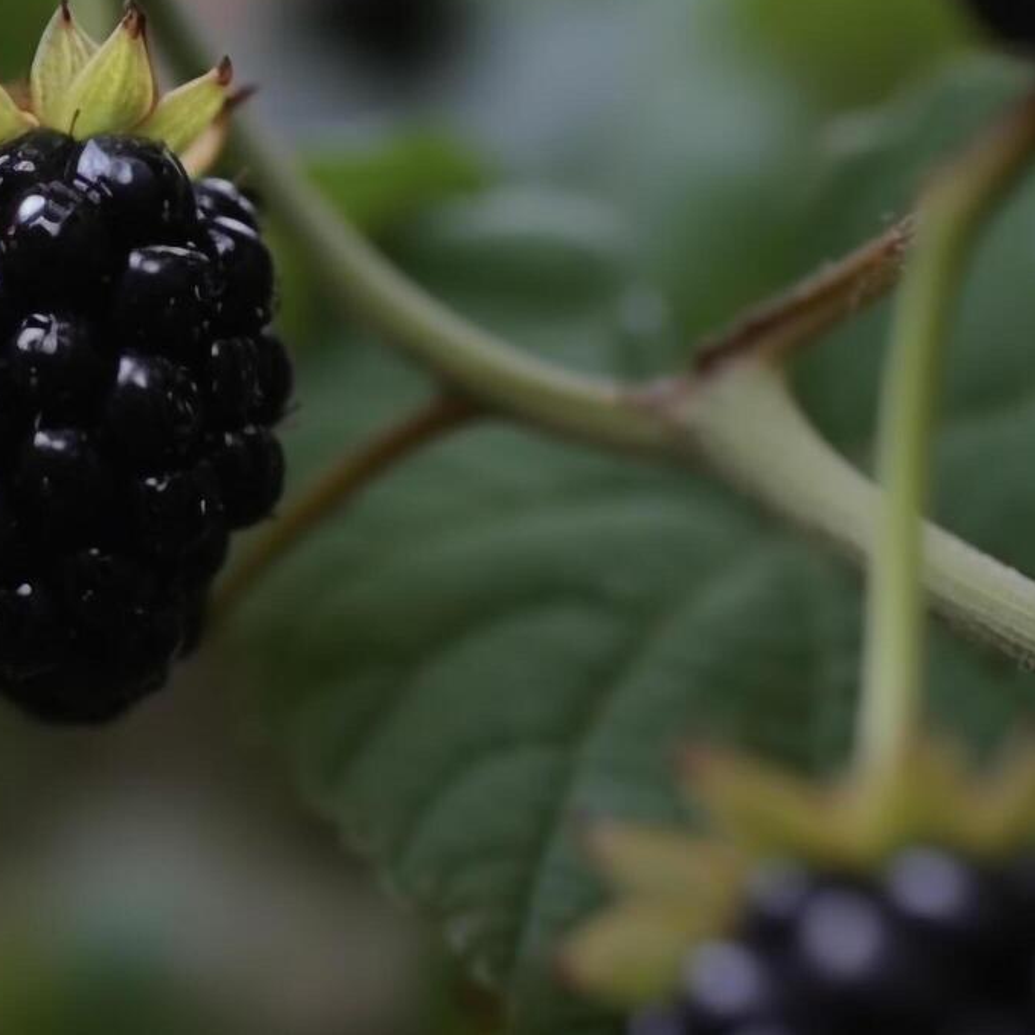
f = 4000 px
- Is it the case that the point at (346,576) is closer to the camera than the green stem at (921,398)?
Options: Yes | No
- No
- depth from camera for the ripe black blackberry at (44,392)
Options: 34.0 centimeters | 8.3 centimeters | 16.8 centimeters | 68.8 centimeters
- 16.8 centimeters
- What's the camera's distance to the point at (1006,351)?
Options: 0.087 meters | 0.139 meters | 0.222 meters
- 0.222 meters
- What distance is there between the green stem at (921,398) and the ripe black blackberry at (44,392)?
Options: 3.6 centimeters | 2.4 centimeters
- 3.6 centimeters
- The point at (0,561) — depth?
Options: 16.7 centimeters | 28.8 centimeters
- 16.7 centimeters
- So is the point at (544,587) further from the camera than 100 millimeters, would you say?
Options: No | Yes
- Yes
